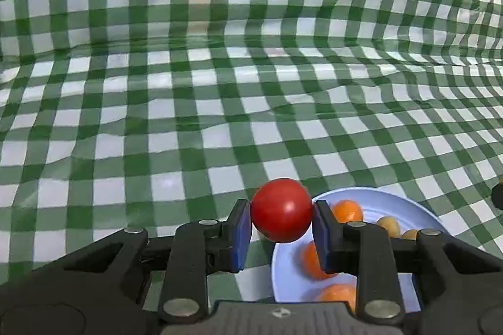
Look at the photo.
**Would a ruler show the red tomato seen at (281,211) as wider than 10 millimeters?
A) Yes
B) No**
A

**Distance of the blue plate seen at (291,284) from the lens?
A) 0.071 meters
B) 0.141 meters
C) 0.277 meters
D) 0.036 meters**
C

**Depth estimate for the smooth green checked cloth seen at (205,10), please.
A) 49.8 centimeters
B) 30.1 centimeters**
A

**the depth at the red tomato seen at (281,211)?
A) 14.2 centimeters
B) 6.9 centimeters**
A

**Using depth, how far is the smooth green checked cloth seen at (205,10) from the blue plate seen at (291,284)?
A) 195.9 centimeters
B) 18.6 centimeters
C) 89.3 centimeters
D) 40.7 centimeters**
D

